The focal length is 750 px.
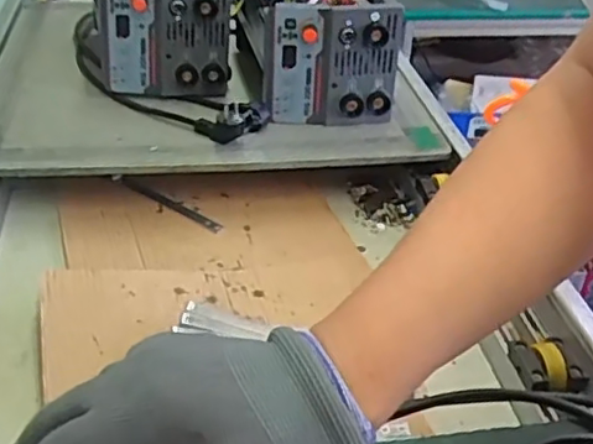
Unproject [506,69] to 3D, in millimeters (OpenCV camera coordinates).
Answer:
(481, -348, 1707)

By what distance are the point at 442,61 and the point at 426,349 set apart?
151.9cm

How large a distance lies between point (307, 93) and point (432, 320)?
2.148ft

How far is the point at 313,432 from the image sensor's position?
284 millimetres

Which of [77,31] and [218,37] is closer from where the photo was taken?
[218,37]

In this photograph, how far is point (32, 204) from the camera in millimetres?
879

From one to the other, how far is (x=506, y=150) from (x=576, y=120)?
0.109ft

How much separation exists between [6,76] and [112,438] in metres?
0.887

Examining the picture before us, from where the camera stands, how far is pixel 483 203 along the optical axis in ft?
1.096

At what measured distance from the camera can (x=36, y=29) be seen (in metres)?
1.170

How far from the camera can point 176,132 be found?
0.925 m

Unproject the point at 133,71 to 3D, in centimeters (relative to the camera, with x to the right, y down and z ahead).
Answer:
(-21.4, -19.8, 97.4)

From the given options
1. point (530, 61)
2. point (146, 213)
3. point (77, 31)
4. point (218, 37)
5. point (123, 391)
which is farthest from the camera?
point (530, 61)

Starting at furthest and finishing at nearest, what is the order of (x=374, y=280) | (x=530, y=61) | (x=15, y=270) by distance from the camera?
(x=530, y=61) > (x=15, y=270) > (x=374, y=280)

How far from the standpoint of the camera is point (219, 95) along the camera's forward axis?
102.0cm

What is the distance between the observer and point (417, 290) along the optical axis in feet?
1.056

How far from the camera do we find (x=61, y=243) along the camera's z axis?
2.805ft

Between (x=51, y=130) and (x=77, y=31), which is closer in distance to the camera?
(x=51, y=130)

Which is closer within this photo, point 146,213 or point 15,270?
point 15,270

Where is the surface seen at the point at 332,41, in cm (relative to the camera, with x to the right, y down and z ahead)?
(4.3, -21.8, 89.8)

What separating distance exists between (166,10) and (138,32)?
4.9 cm

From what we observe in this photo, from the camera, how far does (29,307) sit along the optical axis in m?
0.766

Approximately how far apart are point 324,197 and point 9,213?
380mm
